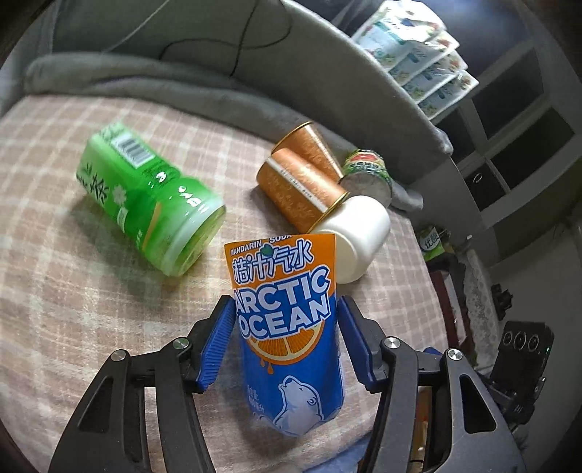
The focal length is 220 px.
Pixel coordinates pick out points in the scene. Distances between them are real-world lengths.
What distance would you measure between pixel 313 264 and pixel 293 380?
60mm

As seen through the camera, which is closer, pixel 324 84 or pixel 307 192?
pixel 307 192

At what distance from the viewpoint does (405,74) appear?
0.34m

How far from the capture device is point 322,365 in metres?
0.10

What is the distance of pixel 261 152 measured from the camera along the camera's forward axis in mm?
286

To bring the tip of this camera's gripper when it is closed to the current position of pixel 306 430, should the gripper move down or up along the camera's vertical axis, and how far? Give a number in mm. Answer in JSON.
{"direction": "down", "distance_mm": 71}

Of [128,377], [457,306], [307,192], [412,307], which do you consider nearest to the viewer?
[128,377]

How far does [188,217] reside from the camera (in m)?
0.12

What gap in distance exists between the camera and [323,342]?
103 millimetres

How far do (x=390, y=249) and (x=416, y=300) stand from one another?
0.350 feet

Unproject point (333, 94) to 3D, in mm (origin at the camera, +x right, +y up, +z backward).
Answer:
(72, 229, -289)

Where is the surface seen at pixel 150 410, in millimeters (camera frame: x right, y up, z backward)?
(-90, -110, -94)

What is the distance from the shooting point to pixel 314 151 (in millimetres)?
256

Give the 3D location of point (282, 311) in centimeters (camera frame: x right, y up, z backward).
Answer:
(-0.2, -3.2, -10.0)

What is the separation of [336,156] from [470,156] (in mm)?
1880

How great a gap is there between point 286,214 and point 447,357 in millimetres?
196

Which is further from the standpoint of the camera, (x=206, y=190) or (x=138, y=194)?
(x=206, y=190)

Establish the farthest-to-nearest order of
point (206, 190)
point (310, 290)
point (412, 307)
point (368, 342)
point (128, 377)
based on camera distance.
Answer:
point (412, 307)
point (206, 190)
point (310, 290)
point (368, 342)
point (128, 377)

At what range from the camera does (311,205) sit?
0.21m

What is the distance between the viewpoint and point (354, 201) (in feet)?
0.79

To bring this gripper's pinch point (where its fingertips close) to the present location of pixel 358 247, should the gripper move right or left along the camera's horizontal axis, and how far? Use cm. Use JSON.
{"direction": "right", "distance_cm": 6.4}

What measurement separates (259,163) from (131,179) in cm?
18.5

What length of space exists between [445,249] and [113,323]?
1016 millimetres

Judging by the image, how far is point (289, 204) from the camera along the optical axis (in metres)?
0.22

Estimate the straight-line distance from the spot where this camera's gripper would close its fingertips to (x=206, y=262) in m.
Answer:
0.08

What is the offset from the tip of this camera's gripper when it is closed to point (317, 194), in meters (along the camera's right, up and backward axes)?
(0.029, 0.079, -0.076)
